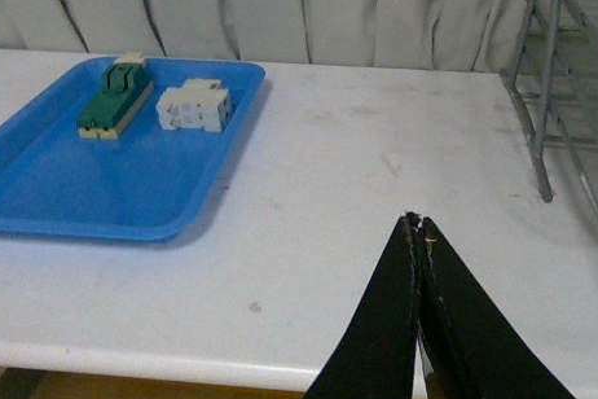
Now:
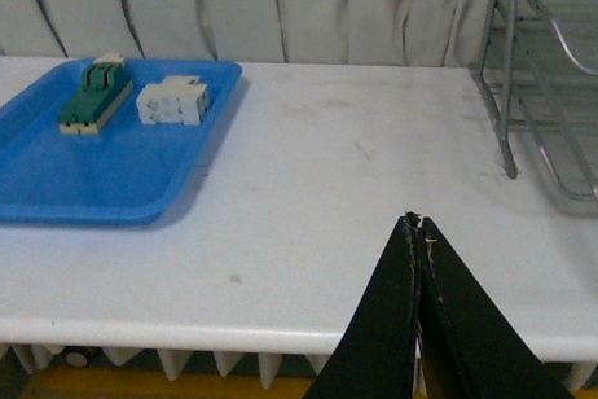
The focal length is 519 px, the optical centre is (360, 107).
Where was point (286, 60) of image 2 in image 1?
[310, 61]
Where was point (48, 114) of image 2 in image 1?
[67, 117]
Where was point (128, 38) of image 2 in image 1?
[150, 34]
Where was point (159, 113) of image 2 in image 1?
[180, 118]
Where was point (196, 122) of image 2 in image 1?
[217, 129]
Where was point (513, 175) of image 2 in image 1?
[548, 198]
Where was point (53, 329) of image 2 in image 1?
[67, 357]
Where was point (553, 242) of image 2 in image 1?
[591, 277]
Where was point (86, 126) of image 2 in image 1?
[105, 131]
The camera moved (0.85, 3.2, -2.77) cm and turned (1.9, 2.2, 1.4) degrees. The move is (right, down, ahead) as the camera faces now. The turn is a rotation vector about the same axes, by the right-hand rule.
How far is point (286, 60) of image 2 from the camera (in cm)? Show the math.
Same point in image 1: (310, 61)
Lens distortion: small
Without the rotation = (310, 61) rotated by (-1.9, -2.2, -1.4) degrees = (289, 80)
Shift in y = 80 - 60 = 20 px
Pixels from centre = 80 - 107 = -27 px
Depth = (focal length · move down - pixels from centre · move ahead) / shift = (519 · 3.2 - (-27) · (-2.77)) / 20 = (1660.8 - 74.79) / 20 = 1586.01 / 20 = 79.3 cm
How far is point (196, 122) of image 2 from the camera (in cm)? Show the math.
Same point in image 1: (217, 129)
Lens distortion: small
Without the rotation = (217, 129) rotated by (-1.9, -2.2, -1.4) degrees = (196, 150)
Shift in y = 150 - 122 = 28 px
Pixels from centre = 150 - 107 = 43 px
Depth = (focal length · move down - pixels from centre · move ahead) / shift = (519 · 3.2 - 43 · (-2.77)) / 28 = (1660.8 - (-119.11)) / 28 = 1779.91 / 28 = 63.6 cm
